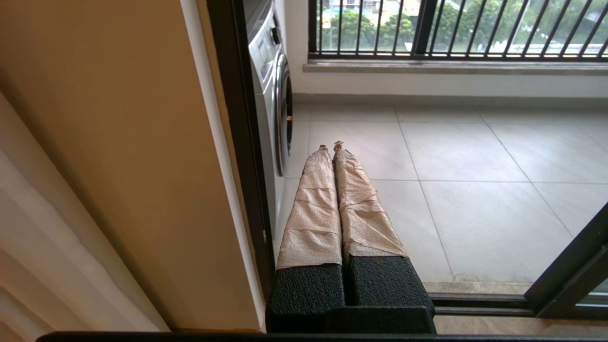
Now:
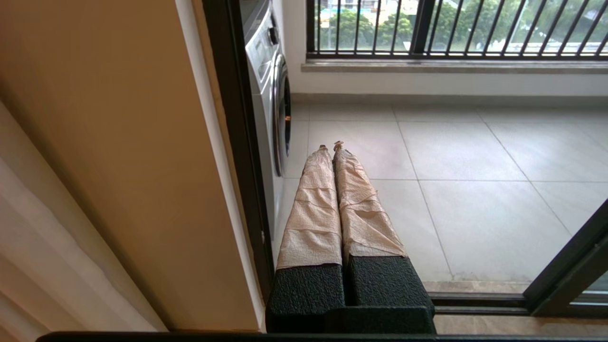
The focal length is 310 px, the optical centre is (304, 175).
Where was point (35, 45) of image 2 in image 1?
[41, 44]
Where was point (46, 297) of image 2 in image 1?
[49, 294]
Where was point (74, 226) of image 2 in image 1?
[77, 224]
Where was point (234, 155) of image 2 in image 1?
[236, 154]
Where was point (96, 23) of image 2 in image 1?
[101, 22]
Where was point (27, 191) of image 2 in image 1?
[31, 188]
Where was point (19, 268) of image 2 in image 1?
[23, 265]
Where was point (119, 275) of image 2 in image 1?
[122, 273]
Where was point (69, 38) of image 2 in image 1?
[75, 37]
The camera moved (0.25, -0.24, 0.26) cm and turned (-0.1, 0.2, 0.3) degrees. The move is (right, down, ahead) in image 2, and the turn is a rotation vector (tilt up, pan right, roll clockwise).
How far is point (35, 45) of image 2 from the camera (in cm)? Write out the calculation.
Match in image 1: (41, 44)
Lens distortion: small
Corrected for the turn = (41, 44) rotated by (0.1, -0.2, -0.3) degrees = (38, 44)
Disparity in x = 38 - 35 = 3 px, too small to triangulate
Depth by eye ≈ 41.9 cm
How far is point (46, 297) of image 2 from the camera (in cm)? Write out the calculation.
Match in image 1: (49, 294)
Lens distortion: small
Corrected for the turn = (49, 294) rotated by (0.1, -0.2, -0.3) degrees = (48, 295)
Disparity in x = 48 - 46 = 2 px, too small to triangulate
Depth by eye ≈ 58.1 cm
